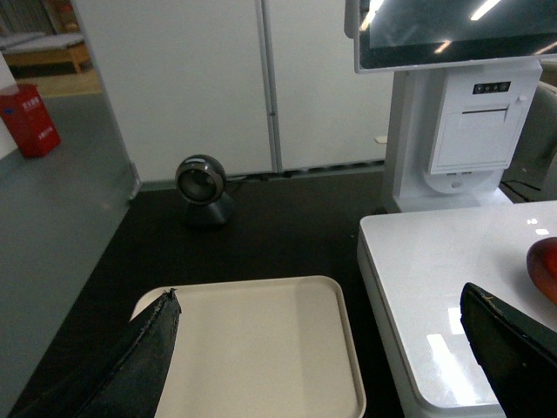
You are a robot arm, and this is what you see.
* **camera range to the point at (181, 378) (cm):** 42.7
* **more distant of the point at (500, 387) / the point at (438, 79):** point at (438, 79)
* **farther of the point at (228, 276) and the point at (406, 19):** point at (228, 276)
